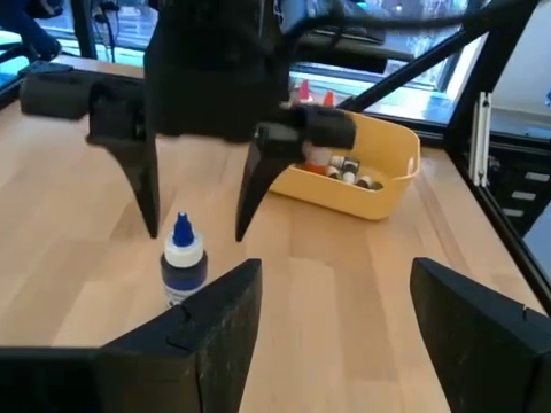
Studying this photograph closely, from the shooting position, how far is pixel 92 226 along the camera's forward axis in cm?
40.1

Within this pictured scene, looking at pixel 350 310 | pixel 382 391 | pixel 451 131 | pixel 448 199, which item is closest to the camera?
pixel 382 391

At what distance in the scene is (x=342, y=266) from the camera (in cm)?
40.4

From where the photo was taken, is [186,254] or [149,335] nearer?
[149,335]

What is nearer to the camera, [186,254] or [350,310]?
[186,254]

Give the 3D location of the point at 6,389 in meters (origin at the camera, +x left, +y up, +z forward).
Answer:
(0.027, -0.018, 0.038)

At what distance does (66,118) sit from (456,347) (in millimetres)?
209

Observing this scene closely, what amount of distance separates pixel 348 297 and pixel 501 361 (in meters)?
0.318

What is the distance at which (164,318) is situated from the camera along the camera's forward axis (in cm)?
6.9

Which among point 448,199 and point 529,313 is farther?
point 448,199

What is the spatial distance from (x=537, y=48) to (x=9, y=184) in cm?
345.8

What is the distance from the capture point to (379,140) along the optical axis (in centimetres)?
52.7

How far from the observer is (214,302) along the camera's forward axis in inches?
3.01

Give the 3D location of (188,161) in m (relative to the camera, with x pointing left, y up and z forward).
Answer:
(0.119, 0.063, 0.522)

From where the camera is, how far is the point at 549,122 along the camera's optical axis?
2.975 m

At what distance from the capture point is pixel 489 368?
0.066m

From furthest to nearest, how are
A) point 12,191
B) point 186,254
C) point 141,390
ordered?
point 12,191 → point 186,254 → point 141,390

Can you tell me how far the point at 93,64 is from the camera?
27.71 inches

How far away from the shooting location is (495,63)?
1.824 ft

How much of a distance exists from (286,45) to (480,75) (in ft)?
1.656

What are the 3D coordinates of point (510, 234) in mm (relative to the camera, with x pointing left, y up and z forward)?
(-310, -37, 473)

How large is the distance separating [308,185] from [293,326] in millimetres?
182

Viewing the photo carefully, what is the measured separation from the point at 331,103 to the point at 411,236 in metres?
0.204
